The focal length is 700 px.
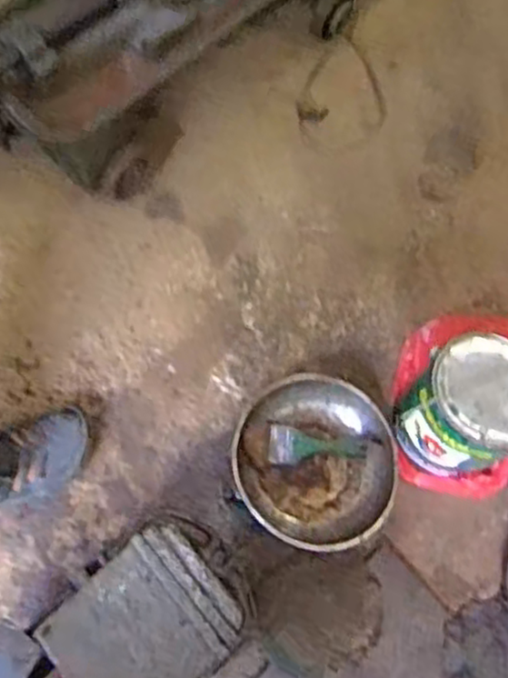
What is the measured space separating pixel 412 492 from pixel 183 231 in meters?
0.60

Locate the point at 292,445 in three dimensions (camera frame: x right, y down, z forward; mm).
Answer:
(58, 166, 1192)

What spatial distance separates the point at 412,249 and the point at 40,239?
71.3 centimetres

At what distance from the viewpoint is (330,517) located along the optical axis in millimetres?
1194

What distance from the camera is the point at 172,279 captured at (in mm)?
1309

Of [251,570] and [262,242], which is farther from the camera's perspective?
[262,242]

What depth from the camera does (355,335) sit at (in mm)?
1298

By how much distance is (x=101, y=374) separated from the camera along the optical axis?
1237 millimetres

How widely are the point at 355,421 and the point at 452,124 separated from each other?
717 mm

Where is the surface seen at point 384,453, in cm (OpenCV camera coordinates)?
(20.4, 17.5, 119.1)

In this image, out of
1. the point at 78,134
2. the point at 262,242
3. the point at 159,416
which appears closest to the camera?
the point at 78,134

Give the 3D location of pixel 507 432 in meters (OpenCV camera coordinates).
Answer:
(0.346, 0.120, 1.047)

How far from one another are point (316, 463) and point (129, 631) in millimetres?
385

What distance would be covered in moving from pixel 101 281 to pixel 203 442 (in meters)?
0.34

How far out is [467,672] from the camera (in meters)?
1.12

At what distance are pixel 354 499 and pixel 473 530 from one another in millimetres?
182

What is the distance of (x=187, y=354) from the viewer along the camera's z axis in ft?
4.13

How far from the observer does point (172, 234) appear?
4.418ft

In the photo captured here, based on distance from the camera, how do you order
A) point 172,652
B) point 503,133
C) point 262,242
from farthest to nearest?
point 503,133
point 262,242
point 172,652

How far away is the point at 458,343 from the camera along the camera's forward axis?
3.512 ft

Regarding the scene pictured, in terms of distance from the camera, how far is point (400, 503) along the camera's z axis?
1.21 meters

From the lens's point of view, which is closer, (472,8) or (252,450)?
(252,450)

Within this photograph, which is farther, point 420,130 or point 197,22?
point 420,130
